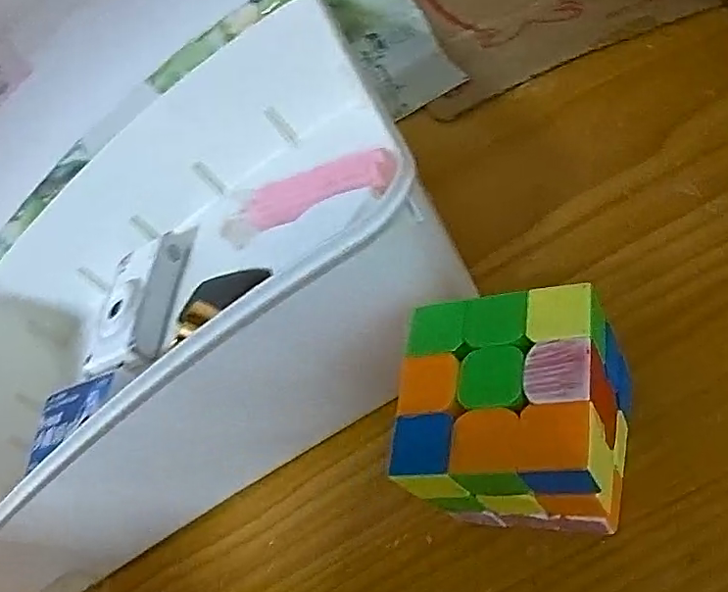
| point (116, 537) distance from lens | 0.245 metres |
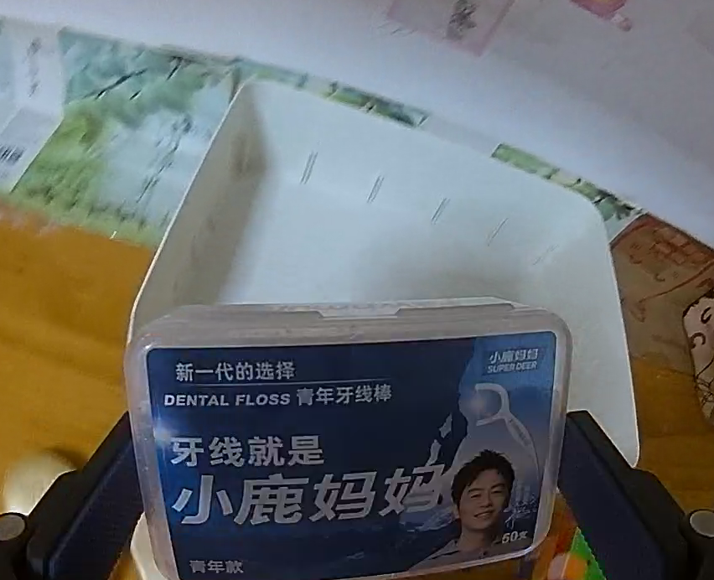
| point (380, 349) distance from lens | 0.092 metres |
